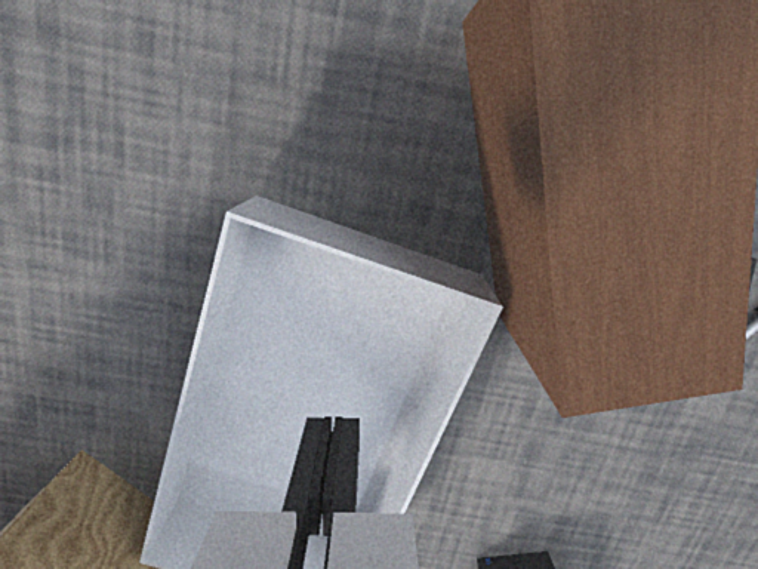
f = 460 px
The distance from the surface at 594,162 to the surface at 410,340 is 12 cm.
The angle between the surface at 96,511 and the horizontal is 90°.
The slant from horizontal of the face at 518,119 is 90°.
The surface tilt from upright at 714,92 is 90°.
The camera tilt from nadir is 19°.
